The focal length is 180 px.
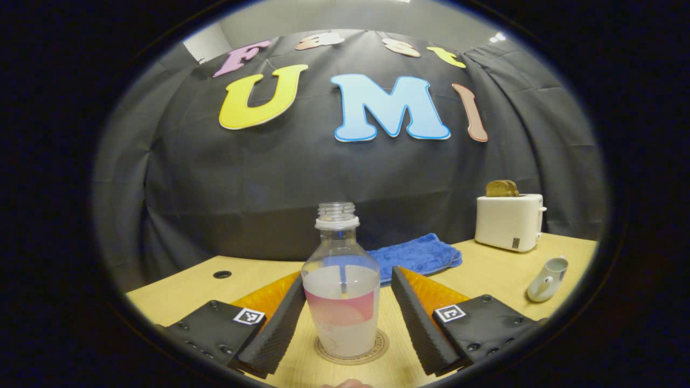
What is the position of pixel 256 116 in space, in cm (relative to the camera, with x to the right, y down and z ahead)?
(-28.8, -30.0, 45.3)

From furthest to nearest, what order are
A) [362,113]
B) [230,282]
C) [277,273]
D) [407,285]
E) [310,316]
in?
[362,113], [277,273], [230,282], [310,316], [407,285]

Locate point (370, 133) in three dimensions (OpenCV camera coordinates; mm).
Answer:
(74, -208, 462)

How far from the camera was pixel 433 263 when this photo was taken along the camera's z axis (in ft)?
1.151

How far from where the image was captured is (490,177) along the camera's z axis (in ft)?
1.679

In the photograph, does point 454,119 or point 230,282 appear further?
point 454,119

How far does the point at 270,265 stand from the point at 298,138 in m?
0.449

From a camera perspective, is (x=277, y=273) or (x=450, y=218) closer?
(x=277, y=273)

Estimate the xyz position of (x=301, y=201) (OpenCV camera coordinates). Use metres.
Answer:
(-0.121, 0.013, 0.463)

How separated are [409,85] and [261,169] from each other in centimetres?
60.6

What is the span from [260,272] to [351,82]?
2.429ft

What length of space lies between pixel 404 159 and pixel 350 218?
0.405 meters

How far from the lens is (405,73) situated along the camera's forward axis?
48.0 centimetres

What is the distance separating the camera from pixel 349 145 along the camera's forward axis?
463 millimetres

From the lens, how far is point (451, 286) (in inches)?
10.11

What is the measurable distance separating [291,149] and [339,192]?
0.646 feet

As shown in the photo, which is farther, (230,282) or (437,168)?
(437,168)

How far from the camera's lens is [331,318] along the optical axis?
10.2 centimetres

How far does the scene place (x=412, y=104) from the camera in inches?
18.48

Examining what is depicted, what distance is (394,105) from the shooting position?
0.465 m

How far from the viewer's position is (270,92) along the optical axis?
0.465 meters

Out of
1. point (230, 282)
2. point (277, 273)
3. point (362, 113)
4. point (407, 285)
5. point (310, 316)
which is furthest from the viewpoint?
point (362, 113)

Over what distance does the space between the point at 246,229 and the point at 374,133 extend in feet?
1.671
